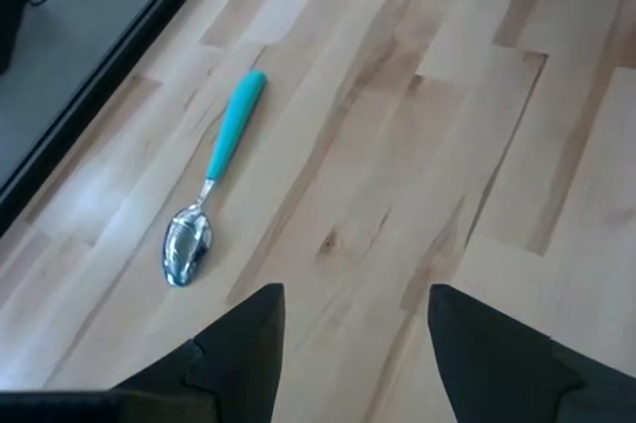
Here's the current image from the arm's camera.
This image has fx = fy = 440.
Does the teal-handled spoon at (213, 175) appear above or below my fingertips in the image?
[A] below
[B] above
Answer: B
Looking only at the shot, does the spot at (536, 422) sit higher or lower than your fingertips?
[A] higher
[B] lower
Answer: B
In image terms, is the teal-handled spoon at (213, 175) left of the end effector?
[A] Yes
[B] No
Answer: A
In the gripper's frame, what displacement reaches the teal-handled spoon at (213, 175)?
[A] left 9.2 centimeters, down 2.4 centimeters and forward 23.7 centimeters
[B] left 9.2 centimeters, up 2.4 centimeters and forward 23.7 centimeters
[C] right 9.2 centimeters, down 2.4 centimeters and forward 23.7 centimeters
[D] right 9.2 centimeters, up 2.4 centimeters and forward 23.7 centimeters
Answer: A
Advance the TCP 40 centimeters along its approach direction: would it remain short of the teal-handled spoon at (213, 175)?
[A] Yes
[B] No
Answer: B
